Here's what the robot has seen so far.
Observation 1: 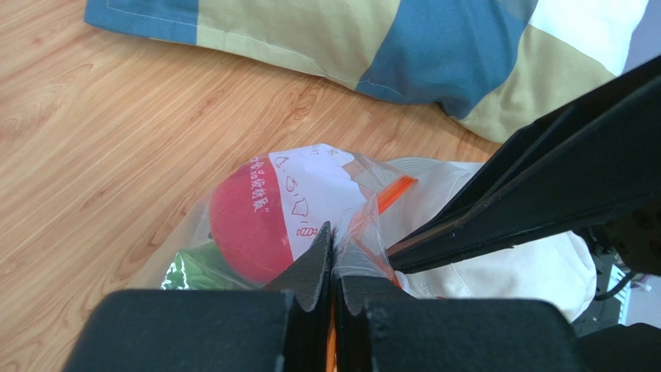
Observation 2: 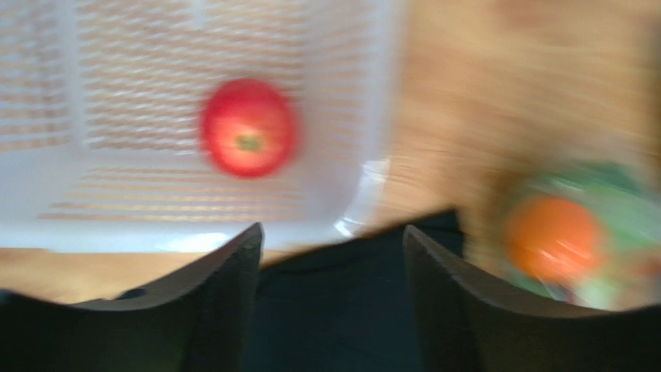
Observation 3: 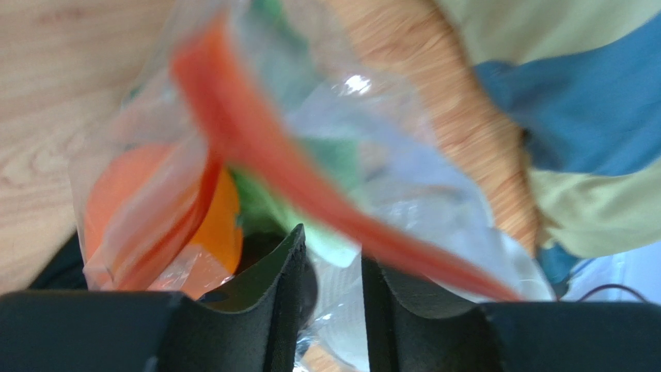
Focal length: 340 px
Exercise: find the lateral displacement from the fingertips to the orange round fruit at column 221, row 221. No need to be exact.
left: 5 centimetres
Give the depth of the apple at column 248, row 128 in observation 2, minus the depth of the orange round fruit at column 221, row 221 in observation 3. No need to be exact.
8 centimetres
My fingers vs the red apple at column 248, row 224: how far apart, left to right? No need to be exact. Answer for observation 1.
left: 4 centimetres
